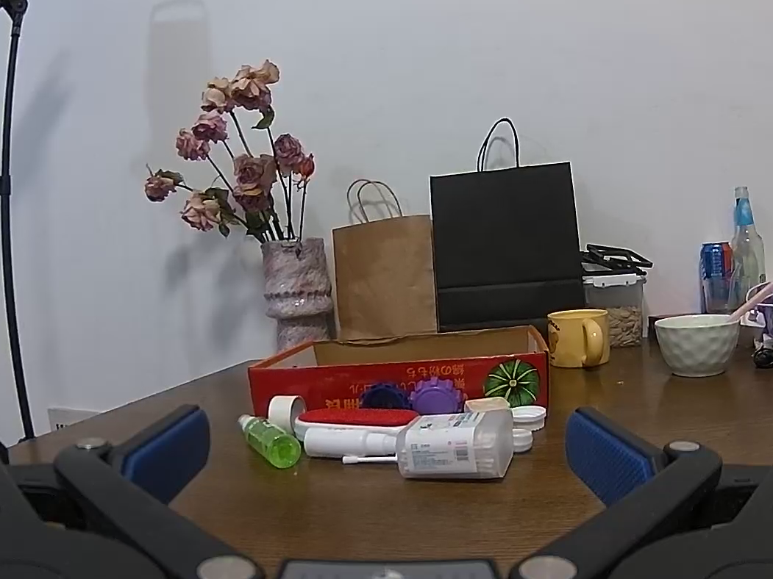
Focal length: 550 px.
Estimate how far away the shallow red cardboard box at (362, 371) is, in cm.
59.2
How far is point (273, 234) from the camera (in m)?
1.039
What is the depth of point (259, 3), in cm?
113.9
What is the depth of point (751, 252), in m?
0.847
